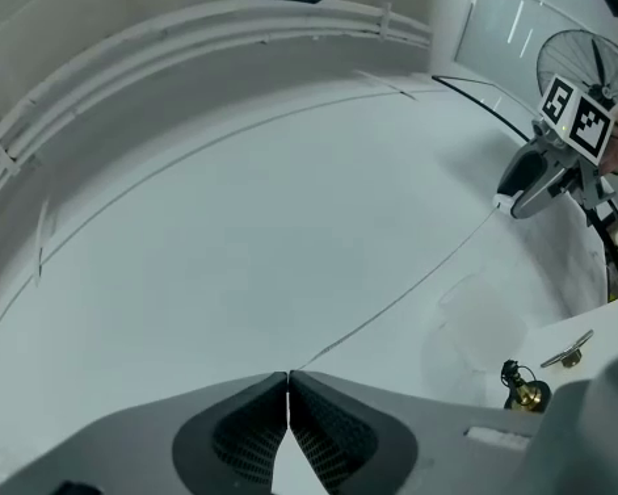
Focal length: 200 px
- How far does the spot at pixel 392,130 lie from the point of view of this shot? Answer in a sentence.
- The estimated depth of the spot at pixel 392,130 from the camera is 1.007 m.
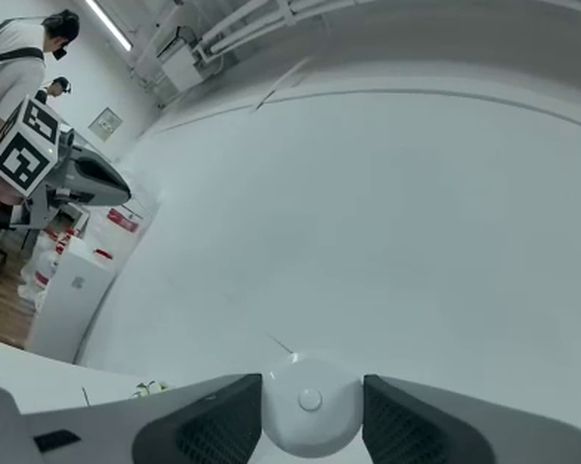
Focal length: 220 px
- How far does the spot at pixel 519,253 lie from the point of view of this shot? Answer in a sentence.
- The estimated depth of the spot at pixel 519,253 from the camera is 0.330 m.
